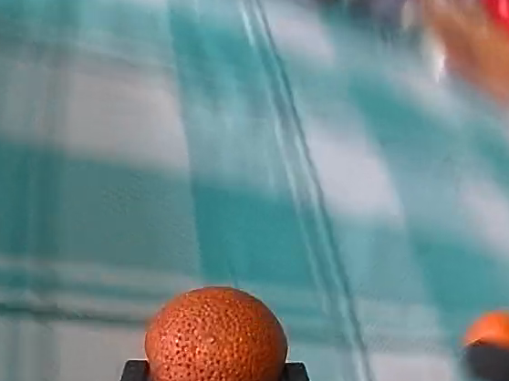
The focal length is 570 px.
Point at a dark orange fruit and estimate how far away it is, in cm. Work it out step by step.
Location: (216, 371)
Opposite edges: (149, 372), (286, 346)
Size in pixels = sqrt((286 - 149)^2 + (372 - 346)^2) = 139 px
Actual size ≈ 3.0 cm
Depth = focal length * actual size / size in pixels = 570 * 3.0 / 139 = 12.3 cm
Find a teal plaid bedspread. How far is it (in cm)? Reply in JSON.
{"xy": [0, 170], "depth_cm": 26.1}
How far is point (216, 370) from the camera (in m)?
0.114
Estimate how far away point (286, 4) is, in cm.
51.0
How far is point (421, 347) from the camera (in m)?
0.320
